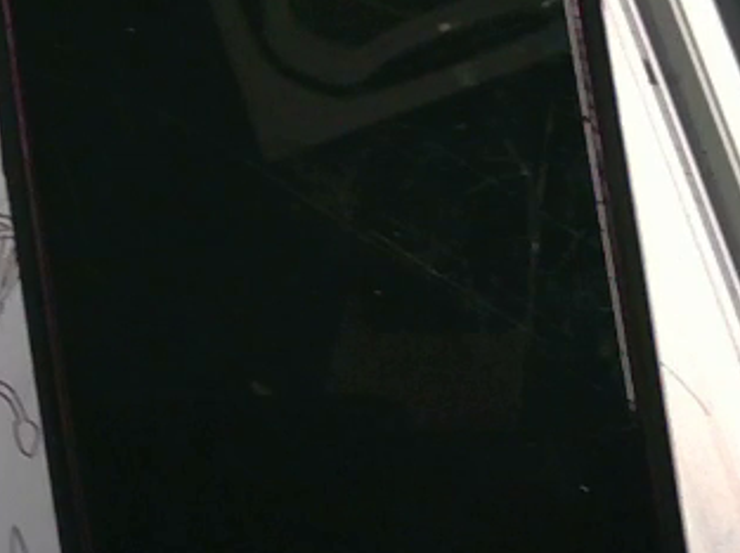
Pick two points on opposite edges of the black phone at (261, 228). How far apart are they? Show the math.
Actual size ≈ 7.6 cm
Endpoints: (21, 265), (625, 174)
Size in the image = √((625 - 21)² + (265 - 174)²) = 611 px
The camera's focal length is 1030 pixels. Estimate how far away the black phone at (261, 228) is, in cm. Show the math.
Depth = focal length · actual size / size in the image = 1030 · 7.6 / 611 = 12.8 cm
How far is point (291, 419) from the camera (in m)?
0.13
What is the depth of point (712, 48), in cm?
13.2
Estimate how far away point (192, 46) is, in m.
0.13
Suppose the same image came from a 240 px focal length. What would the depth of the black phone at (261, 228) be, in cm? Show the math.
Depth = focal length · actual size / size in the image = 240 · 7.6 / 611 = 3.0 cm
